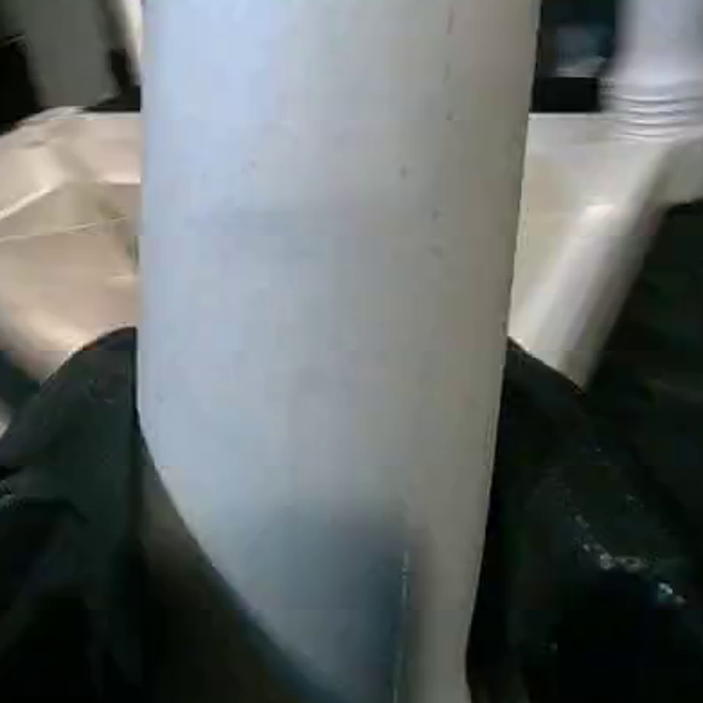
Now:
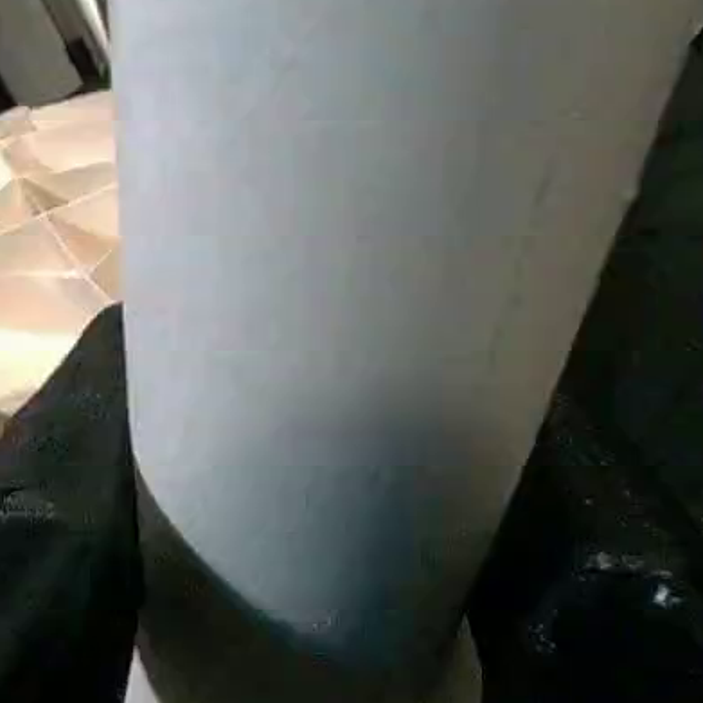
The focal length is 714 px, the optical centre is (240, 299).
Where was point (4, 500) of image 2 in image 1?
on the gripper
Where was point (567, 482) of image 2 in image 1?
on the gripper
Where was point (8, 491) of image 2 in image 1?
on the gripper
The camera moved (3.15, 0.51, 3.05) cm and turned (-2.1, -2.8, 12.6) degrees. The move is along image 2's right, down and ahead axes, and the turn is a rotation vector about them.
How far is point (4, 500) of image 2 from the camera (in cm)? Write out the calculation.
Same point in image 1: it moves with the camera, so can't triangulate
Depth ≈ 6.2 cm
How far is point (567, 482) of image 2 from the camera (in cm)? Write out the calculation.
Same point in image 1: it moves with the camera, so can't triangulate
Depth ≈ 6.7 cm
